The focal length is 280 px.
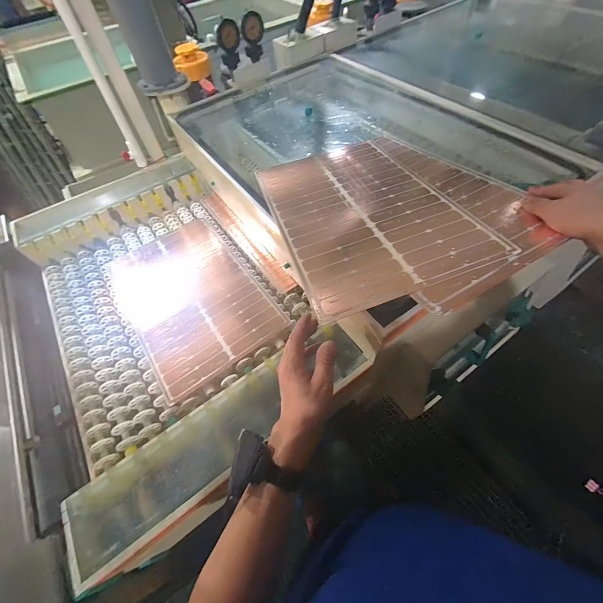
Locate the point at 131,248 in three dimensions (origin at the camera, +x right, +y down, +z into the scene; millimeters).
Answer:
(-503, -156, 823)

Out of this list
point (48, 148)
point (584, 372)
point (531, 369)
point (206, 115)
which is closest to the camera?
point (206, 115)

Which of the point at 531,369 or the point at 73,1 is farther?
the point at 531,369

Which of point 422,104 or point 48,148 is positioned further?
point 48,148

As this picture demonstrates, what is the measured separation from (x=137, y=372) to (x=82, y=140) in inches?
76.15

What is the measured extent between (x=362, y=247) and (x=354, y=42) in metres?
1.042

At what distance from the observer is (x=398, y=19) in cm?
107.4

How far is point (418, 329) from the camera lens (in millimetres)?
587

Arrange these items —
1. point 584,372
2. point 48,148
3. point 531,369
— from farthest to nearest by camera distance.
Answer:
1. point 48,148
2. point 531,369
3. point 584,372

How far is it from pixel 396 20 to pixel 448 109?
0.664 meters

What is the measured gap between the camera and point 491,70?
1.118 meters

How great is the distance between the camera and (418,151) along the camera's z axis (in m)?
0.632

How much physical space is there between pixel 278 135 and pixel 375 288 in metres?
0.644

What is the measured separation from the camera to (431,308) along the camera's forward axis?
0.372 meters

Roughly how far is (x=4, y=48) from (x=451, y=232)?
8.939 ft

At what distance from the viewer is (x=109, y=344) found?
2.195 ft

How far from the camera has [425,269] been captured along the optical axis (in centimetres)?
41.1

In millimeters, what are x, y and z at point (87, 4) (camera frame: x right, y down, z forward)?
(-490, -679, 637)

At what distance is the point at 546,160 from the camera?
0.620 metres

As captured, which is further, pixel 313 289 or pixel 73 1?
pixel 73 1

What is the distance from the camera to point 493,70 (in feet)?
3.647

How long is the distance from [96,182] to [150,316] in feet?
5.199

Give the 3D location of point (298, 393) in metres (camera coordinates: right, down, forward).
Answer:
(-0.004, 0.122, 0.367)
